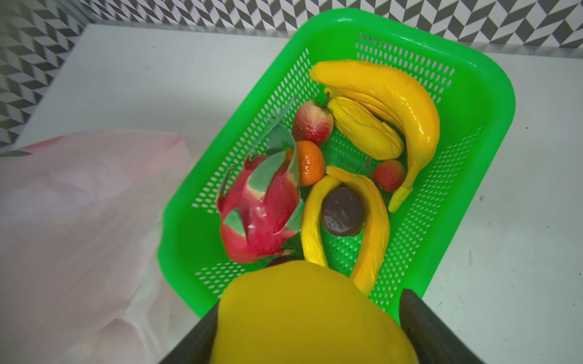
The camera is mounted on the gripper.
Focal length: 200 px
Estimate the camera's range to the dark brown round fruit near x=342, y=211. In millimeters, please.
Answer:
243 millimeters
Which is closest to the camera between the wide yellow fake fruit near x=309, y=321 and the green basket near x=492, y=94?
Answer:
The wide yellow fake fruit
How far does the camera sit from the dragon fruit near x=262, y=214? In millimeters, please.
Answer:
217 millimeters
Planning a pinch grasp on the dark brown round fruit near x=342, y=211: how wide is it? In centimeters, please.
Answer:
5.2 centimeters
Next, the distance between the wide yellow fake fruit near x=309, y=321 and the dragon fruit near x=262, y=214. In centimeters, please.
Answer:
15.4 centimeters
